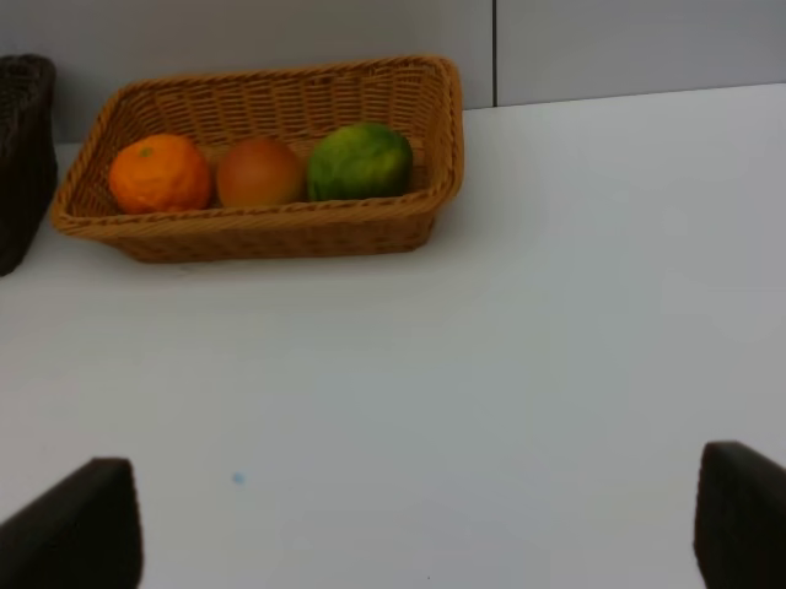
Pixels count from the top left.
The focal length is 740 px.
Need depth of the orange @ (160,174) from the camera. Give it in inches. 21.5 in
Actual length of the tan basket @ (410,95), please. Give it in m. 0.293 m
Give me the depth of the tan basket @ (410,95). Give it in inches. 24.2 in
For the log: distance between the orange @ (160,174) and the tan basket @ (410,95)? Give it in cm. 21.3 cm
